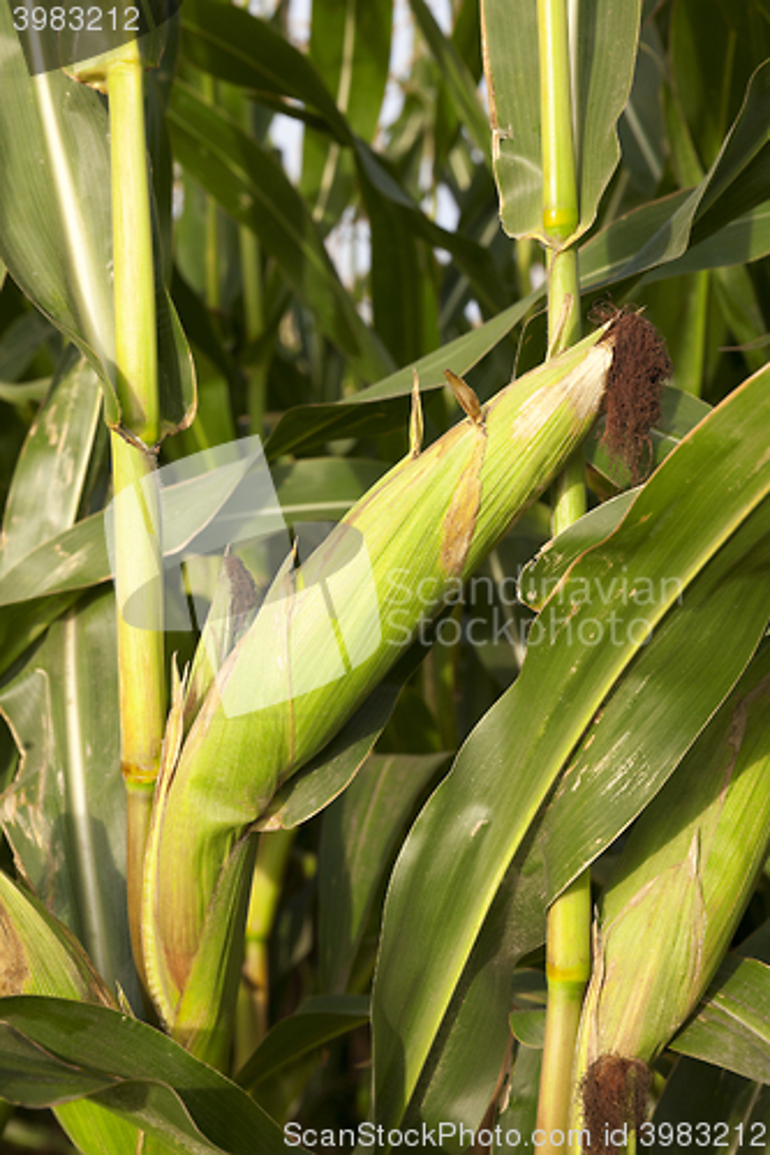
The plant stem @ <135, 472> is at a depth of 0.41 m.
